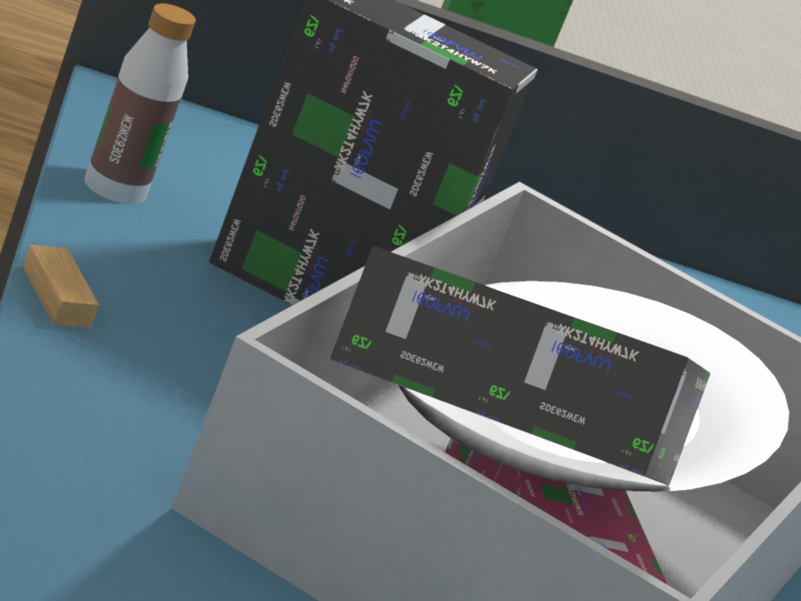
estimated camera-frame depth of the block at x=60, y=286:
1.60 m
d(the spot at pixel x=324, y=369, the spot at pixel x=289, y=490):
0.15 m
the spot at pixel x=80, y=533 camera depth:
1.40 m
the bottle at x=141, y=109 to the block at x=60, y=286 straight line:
0.19 m
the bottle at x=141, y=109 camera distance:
1.75 m
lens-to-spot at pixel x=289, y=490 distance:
1.42 m
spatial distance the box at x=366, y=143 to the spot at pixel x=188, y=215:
0.18 m
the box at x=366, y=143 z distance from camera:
1.68 m
